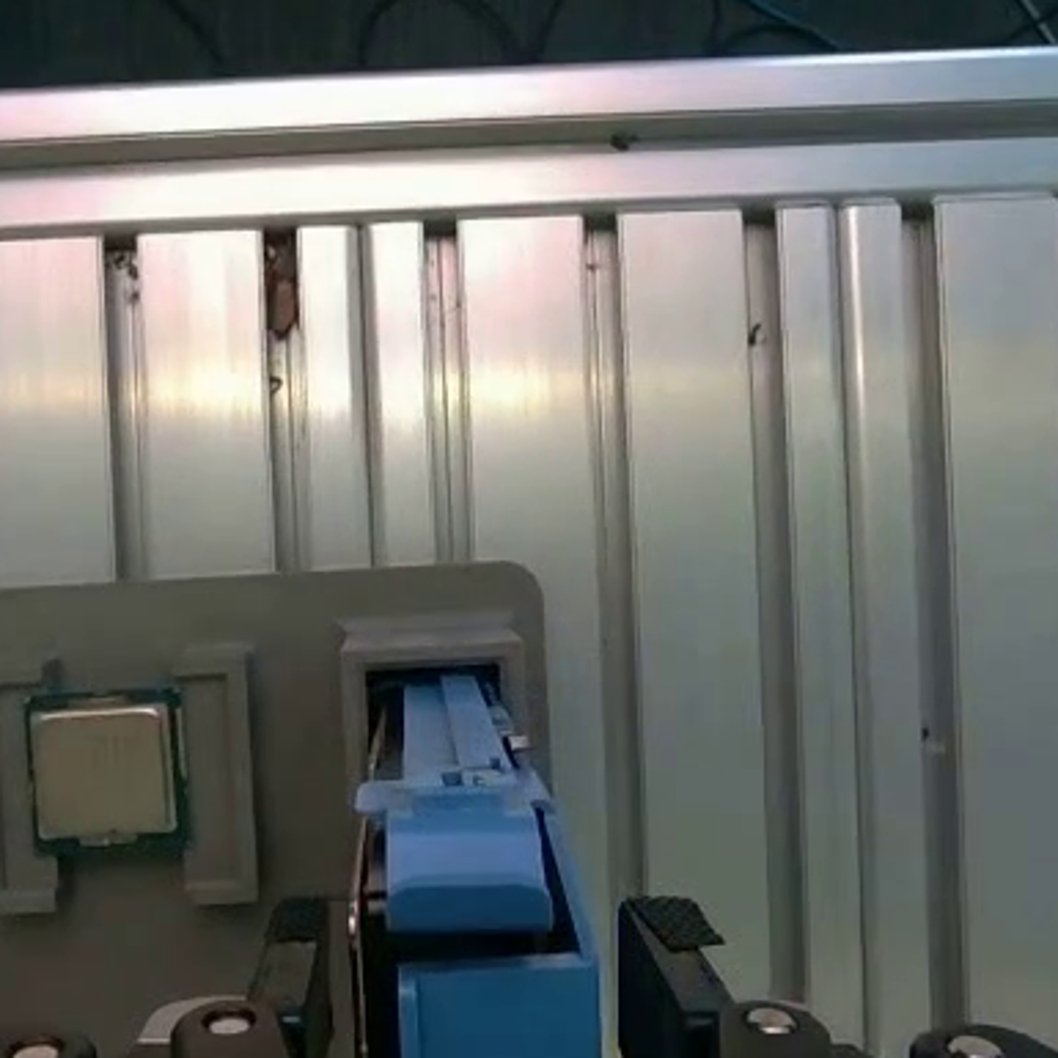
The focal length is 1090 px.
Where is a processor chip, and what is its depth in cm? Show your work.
Position in the image: (97, 751)
Edge pixels: (98, 698), (109, 844)
Size in pixels = √((109 − 98)² + (844 − 698)²) = 146 px
Real size ≈ 3.4 cm
Depth = focal length × real size ÷ size in pixels = 1090 × 3.4 ÷ 146 = 25.4 cm
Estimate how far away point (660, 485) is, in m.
0.272
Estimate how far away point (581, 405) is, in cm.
27.1
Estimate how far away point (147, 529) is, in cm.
27.1
